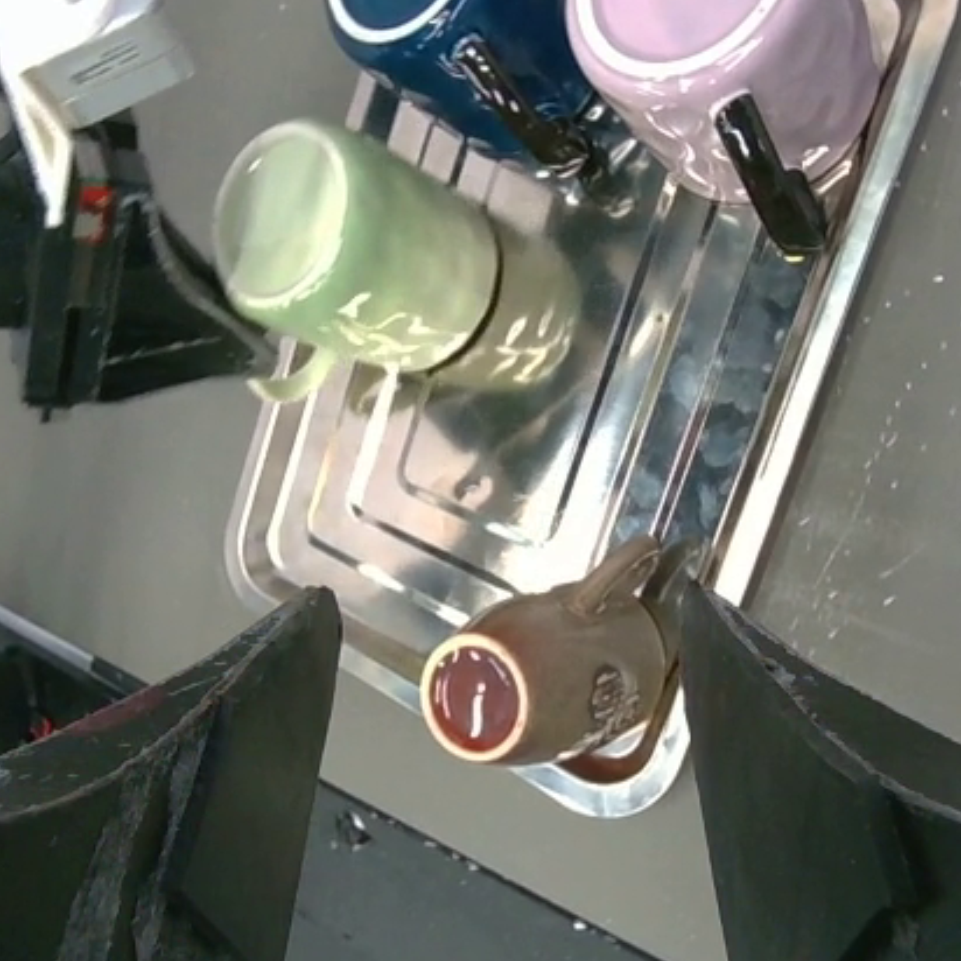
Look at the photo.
If this photo were placed immediately to the left of another photo, would the handle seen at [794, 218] be closer to the join than to this photo's outer edge?

yes

Pulling the mug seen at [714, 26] to centre it in the picture: is the trailing edge its left or right side?

right

